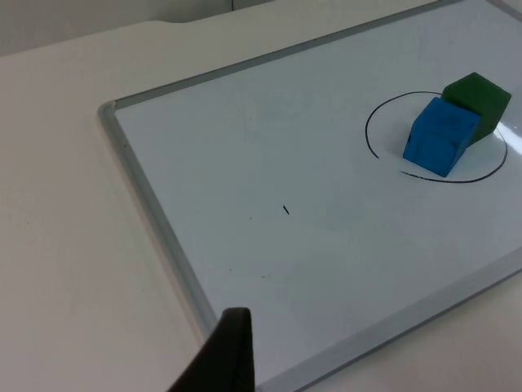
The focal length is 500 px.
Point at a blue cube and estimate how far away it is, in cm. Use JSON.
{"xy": [443, 130], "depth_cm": 48.1}
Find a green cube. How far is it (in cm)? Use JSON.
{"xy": [471, 93], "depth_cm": 51.3}
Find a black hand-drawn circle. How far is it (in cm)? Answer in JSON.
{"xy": [367, 126], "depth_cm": 56.1}
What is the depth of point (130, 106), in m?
0.59
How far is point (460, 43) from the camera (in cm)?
66.6
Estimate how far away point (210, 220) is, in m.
0.48
